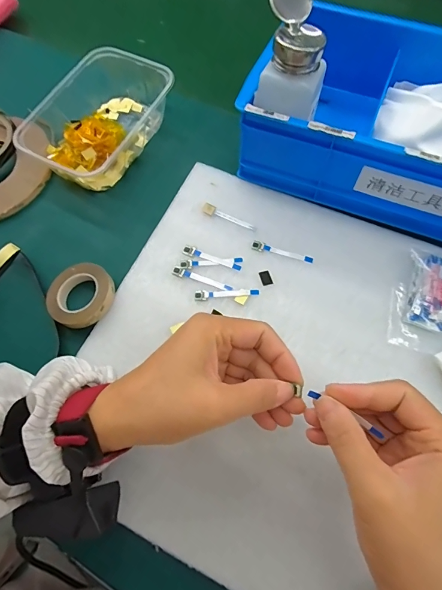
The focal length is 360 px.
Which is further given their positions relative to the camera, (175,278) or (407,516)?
(175,278)

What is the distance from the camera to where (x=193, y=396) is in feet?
0.68

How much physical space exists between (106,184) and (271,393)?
0.30m

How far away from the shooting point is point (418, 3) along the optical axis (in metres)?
0.62

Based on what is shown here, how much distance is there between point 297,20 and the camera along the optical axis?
0.29m

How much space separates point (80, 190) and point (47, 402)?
0.883ft

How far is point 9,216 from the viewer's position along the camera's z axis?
387 mm

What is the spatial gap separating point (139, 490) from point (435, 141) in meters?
0.40

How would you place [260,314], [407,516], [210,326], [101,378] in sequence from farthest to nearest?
[260,314] > [101,378] > [210,326] > [407,516]

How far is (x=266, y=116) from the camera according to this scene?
1.011 feet

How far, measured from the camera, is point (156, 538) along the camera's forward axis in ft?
0.86

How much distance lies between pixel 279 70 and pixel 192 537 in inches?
14.76

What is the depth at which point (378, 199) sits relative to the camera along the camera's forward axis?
34.4 cm

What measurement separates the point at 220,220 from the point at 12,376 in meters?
0.23

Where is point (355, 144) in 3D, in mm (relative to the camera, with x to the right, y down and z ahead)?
(113, -126, 299)

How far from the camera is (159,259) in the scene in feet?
1.15

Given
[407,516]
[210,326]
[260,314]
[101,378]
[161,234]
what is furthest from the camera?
[161,234]

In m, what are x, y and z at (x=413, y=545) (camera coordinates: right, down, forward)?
(0.095, 0.124, 0.176)

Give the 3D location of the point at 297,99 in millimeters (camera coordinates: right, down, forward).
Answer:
(65, -166, 302)

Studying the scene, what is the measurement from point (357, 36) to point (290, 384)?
0.39 metres

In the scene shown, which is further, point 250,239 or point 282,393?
point 250,239

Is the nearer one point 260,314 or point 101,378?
point 101,378

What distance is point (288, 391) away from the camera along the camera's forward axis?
0.24 meters
